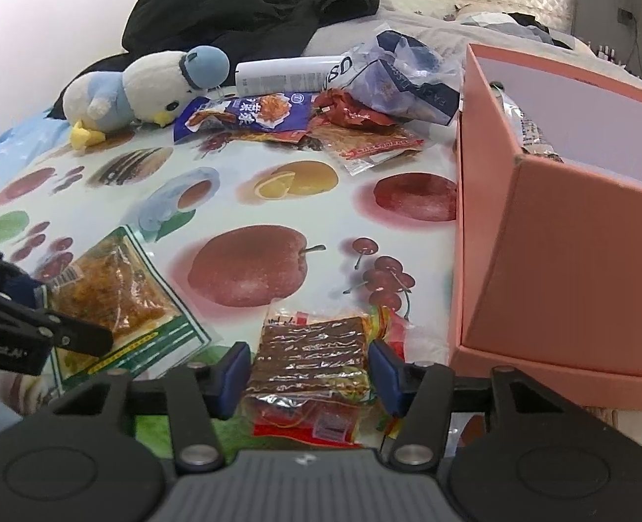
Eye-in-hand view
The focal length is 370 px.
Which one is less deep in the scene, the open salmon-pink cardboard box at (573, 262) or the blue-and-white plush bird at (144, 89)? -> the open salmon-pink cardboard box
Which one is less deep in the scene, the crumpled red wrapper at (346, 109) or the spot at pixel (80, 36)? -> the crumpled red wrapper at (346, 109)
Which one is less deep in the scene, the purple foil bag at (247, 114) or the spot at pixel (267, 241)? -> the spot at pixel (267, 241)
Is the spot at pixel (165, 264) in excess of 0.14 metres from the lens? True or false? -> true
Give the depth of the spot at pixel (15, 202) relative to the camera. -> 0.342 metres
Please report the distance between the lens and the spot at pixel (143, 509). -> 0.040 metres
